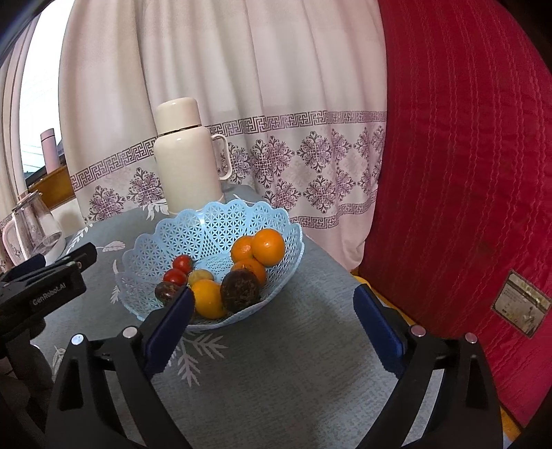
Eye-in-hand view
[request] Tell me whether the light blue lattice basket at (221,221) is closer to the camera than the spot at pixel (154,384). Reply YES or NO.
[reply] NO.
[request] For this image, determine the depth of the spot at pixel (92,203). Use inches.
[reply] The camera is 18.3 in from the spot at pixel (92,203).
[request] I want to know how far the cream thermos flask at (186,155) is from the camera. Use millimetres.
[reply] About 342 mm from the camera.
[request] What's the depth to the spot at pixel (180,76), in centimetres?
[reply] That's 46.1 cm.
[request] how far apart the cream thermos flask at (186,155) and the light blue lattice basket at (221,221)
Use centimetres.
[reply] My estimate is 14.5 cm.
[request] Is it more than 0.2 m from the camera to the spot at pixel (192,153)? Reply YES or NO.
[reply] YES.
